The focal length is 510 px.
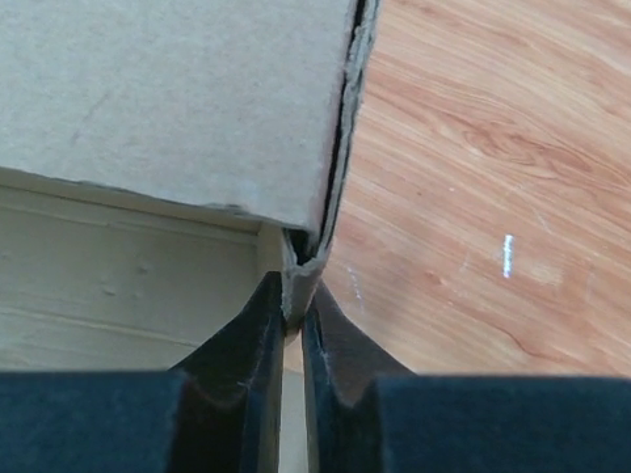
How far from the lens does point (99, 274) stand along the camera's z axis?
0.737ft

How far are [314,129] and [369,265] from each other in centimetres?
20.1

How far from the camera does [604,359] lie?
0.274 metres

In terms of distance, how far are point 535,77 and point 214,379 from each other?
33.6 centimetres

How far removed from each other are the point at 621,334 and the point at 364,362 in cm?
25.4

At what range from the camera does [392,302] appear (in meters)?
0.265

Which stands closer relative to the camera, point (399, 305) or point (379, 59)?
point (399, 305)

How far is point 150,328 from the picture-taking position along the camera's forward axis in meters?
0.224

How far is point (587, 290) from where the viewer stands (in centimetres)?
28.7

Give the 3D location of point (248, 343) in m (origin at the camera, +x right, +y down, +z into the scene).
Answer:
(-0.012, 0.019, 0.092)

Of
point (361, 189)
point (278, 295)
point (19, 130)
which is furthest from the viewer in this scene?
point (361, 189)

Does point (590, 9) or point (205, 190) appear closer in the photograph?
point (205, 190)

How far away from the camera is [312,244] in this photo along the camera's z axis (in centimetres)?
7.9

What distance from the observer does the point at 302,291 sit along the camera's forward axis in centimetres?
9.4

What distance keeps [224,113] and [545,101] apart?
0.316 meters

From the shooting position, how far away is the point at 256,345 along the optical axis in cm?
9.1

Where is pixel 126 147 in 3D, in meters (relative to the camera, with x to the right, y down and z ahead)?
(-0.026, -0.012, 0.070)

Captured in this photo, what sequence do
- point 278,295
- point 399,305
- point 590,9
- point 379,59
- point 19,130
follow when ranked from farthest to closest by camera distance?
point 590,9 → point 379,59 → point 399,305 → point 278,295 → point 19,130

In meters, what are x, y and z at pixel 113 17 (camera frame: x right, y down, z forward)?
(-0.031, -0.034, 0.076)

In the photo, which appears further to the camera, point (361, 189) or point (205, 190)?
point (361, 189)

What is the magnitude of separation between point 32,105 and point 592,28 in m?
0.406

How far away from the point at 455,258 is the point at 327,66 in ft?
0.719

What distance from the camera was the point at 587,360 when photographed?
271 mm
